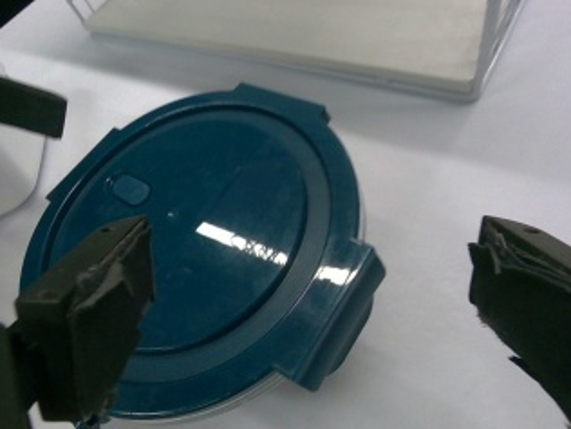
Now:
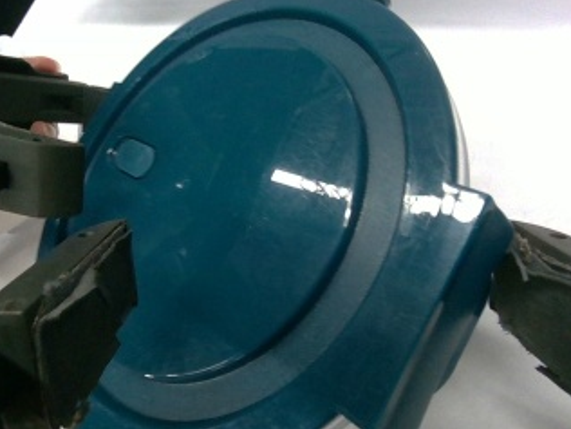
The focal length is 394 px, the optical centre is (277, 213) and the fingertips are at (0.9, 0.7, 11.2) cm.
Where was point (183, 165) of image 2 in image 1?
[174, 201]
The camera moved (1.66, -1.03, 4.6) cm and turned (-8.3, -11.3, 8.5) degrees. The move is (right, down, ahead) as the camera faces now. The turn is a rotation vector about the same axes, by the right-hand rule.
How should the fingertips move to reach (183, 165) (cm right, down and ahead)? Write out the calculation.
Same point in image 1: (174, 201)
Lens distortion: small
Without the rotation = (174, 201) rotated by (8.3, 11.3, -8.5) degrees = (248, 154)
Shift in x = 248 − 183 = 65 px
Pixels from centre = 248 − 277 = -29 px
Depth = (focal length × move right − pixels from centre × move ahead) / shift = (394 × 1.66 − (-29) × 4.6) / 65 = (654.04 − (-133.4)) / 65 = 787.44 / 65 = 12.1 cm
Right of the camera = (x − centre x) × depth / focal length = (183 − 277) × 12.1 / 394 = -2.9 cm
Down from the camera = (y − centre y) × depth / focal length = (165 − 213) × 12.1 / 394 = -1.5 cm
Offset = (right, down, depth) − fingertips = (-2.9, -1.5, 12.1) − (0.9, 0.7, 11.2) = (-3.8, -2.2, 0.9) cm
Would the fingertips close on that exact spot? maybe
